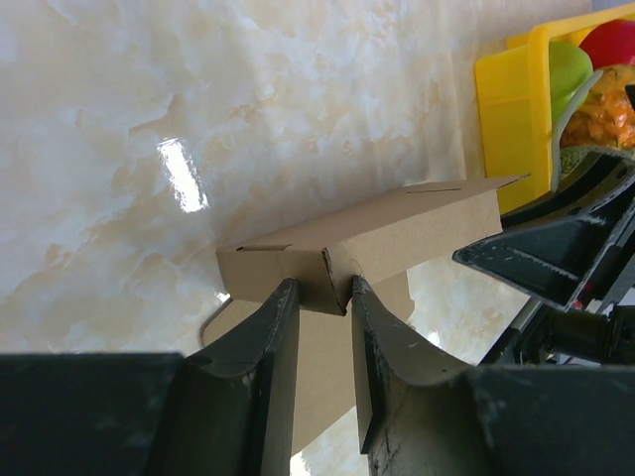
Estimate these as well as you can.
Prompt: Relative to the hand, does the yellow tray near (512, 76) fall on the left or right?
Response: right

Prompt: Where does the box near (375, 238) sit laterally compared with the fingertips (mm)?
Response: 20 right

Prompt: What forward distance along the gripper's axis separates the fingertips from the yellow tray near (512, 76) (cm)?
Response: 22.2

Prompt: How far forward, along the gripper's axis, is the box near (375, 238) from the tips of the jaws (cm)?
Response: 1.8

